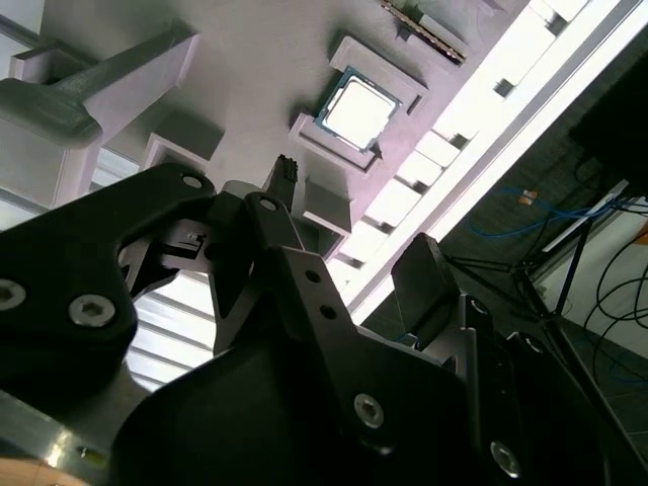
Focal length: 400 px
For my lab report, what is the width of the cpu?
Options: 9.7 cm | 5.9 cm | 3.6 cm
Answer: 3.6 cm
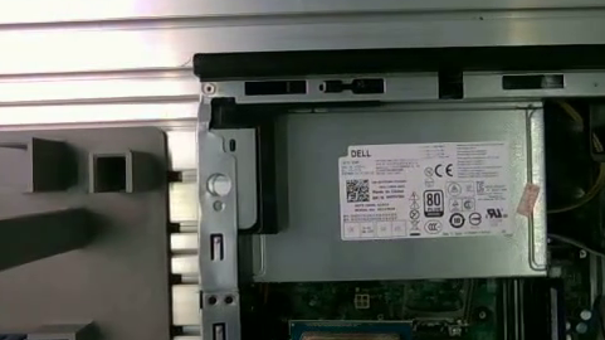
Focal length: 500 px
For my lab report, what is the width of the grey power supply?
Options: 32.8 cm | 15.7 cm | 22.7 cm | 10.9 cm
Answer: 10.9 cm
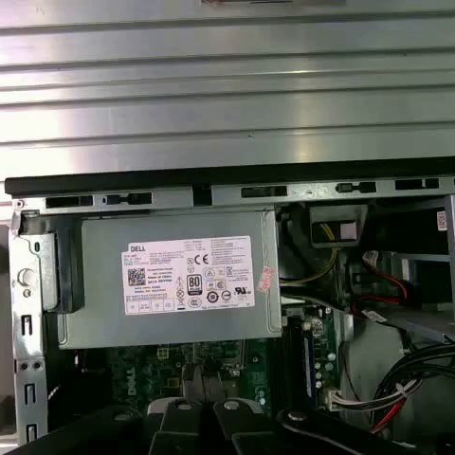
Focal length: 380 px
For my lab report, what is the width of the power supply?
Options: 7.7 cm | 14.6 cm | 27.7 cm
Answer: 7.7 cm
